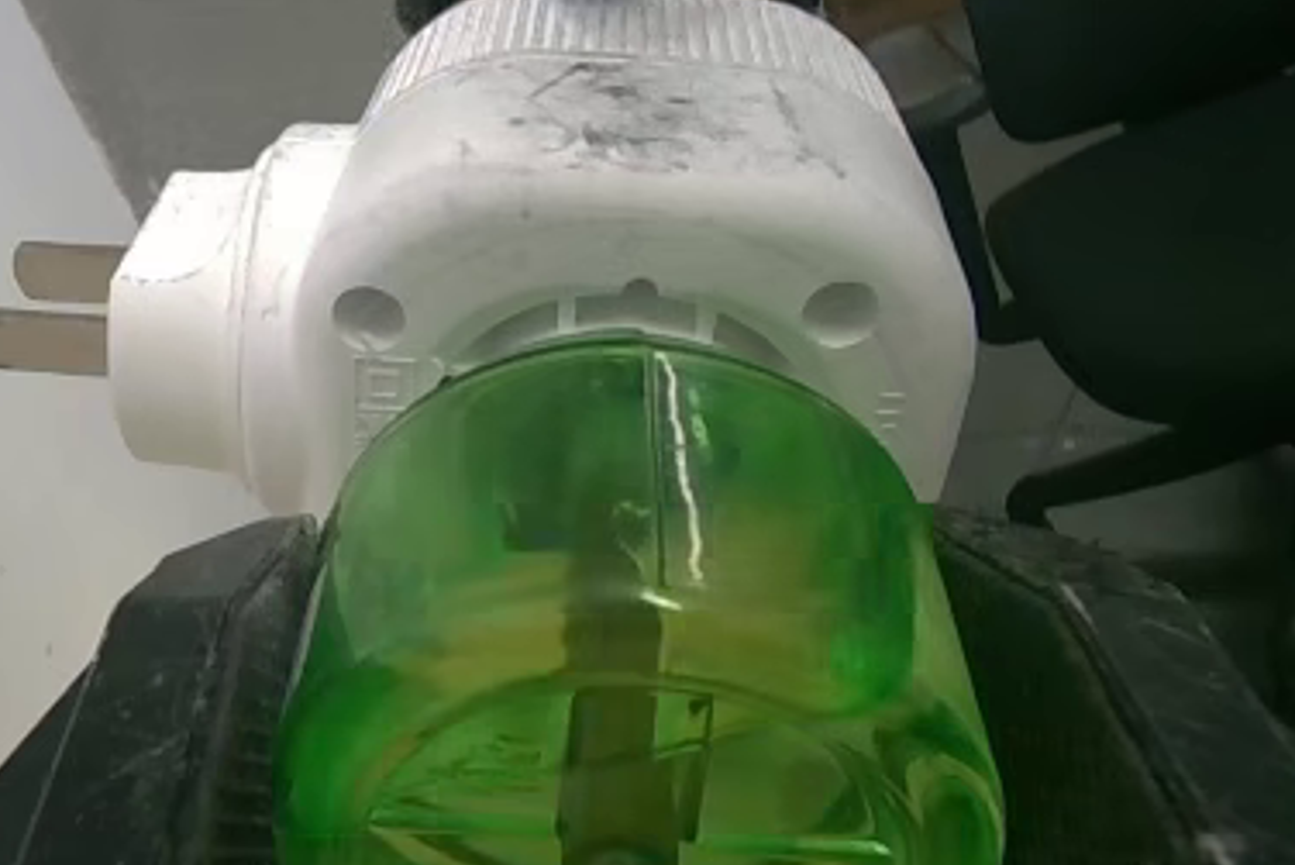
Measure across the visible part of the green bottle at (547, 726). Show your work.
Real size ≈ 3.9 cm
Opposite edges: (279, 800), (947, 618)
Size in pixels = √((947 − 279)² + (800 − 618)²) = 692 px
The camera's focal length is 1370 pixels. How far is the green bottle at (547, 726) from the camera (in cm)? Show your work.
Distance from the camera = focal length × real size / size in pixels = 1370 × 3.9 / 692 = 7.7 cm
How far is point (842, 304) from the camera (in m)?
0.101
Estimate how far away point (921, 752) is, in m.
0.071
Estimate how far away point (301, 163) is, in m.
0.119
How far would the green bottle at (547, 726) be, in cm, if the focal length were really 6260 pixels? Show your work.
Distance from the camera = focal length × real size / size in pixels = 6260 × 3.9 / 692 = 35.3 cm
